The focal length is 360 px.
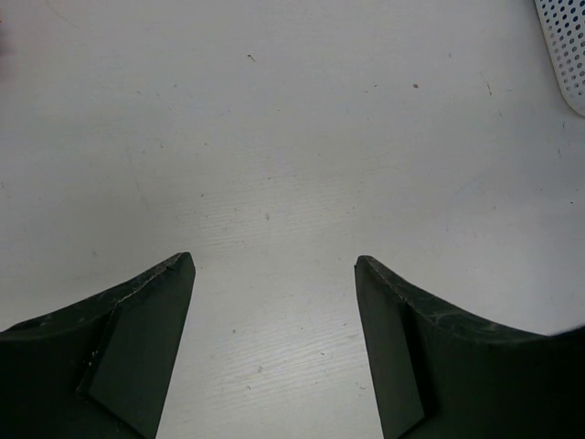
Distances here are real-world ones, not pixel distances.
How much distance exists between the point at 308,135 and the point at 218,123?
0.322 feet

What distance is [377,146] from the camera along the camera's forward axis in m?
0.416

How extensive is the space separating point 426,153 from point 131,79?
33.9 cm

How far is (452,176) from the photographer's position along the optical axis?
43.6 centimetres

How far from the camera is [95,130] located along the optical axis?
34.4 cm

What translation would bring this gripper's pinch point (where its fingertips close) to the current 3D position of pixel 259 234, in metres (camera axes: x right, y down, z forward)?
(-0.022, -0.005, 0.219)

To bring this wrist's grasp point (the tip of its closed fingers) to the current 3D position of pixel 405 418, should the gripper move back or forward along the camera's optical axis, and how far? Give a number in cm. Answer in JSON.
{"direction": "back", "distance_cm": 6.2}

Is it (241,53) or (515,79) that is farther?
(515,79)

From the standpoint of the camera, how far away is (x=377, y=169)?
1.351 ft

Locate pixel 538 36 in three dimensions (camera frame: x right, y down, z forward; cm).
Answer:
(36.1, -26.6, 50.6)

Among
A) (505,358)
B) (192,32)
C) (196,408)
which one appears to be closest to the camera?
(505,358)

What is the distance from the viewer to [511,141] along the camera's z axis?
0.467 m

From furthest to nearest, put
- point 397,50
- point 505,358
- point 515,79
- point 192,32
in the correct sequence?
1. point 515,79
2. point 397,50
3. point 192,32
4. point 505,358

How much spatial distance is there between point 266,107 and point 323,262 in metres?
0.179

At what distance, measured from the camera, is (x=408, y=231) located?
41.0 cm

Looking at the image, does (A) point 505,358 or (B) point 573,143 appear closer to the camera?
(A) point 505,358

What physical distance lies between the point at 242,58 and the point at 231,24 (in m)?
0.041

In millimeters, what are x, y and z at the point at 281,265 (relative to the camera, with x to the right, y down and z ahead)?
(-4, 44, 370)

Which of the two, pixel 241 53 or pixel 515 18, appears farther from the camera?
pixel 515 18

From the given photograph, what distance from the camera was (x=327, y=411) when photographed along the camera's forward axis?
360 millimetres

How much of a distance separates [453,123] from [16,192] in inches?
18.97

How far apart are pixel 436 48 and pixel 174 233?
0.399 meters

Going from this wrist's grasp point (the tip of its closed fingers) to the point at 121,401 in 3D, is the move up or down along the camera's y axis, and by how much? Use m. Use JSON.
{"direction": "down", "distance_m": 0.027}

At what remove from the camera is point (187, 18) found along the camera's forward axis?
0.383 meters

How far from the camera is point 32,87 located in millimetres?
336

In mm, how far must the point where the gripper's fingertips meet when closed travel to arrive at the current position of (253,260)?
217

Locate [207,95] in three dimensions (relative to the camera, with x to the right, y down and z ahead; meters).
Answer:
(-0.083, -0.134, 0.376)
